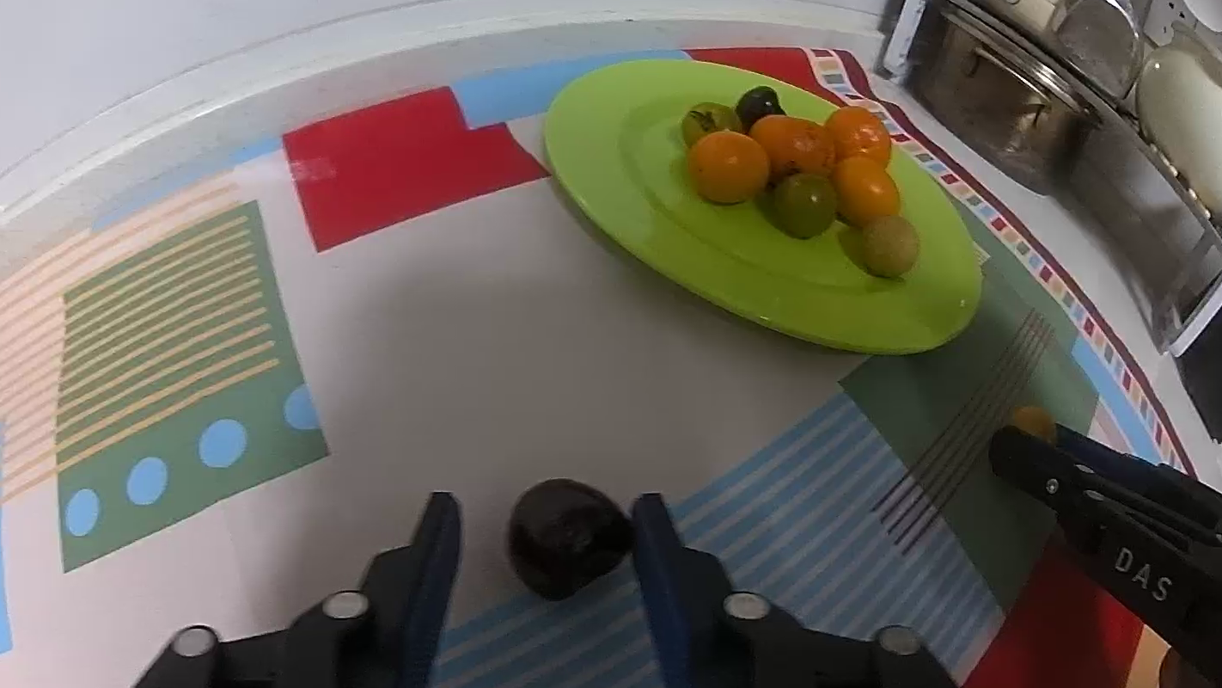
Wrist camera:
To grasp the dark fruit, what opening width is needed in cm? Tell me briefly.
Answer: Close to 2.7 cm.
